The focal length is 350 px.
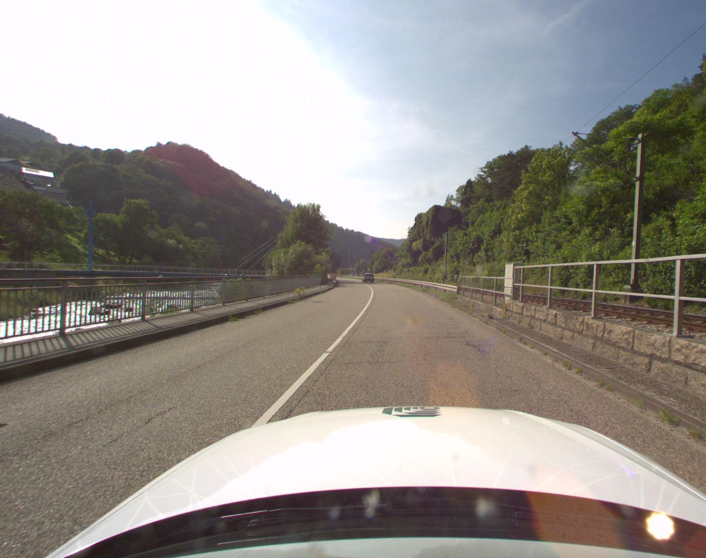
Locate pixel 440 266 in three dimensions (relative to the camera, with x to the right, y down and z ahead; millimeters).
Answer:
(15848, -2129, 61220)

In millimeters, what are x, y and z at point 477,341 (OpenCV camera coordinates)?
(2827, 1393, 7621)

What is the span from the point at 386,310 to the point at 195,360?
964cm

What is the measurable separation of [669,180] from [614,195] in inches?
146

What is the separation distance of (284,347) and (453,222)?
7178cm

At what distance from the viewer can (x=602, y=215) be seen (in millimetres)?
22733

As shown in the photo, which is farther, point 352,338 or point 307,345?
point 352,338

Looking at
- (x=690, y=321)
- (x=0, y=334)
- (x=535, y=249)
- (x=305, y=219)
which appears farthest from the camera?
(x=305, y=219)

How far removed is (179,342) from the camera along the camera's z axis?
8.93 meters

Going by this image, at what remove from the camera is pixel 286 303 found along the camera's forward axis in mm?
19396

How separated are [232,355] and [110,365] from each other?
6.19ft

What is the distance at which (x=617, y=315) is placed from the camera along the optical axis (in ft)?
31.3

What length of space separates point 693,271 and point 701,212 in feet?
15.2

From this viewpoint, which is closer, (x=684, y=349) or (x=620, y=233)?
(x=684, y=349)

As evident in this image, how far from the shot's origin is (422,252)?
71.1 metres

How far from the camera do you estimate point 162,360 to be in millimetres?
7087

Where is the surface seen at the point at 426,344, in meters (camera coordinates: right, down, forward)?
(1.65, 1.42, 7.58)

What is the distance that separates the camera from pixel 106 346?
780cm

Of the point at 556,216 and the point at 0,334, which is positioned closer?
the point at 0,334

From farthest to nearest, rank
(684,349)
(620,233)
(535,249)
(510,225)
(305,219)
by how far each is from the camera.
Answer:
(305,219) → (510,225) → (535,249) → (620,233) → (684,349)

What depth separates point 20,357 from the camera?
262 inches

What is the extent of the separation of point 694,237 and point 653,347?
1065 centimetres

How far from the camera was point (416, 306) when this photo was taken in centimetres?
1666
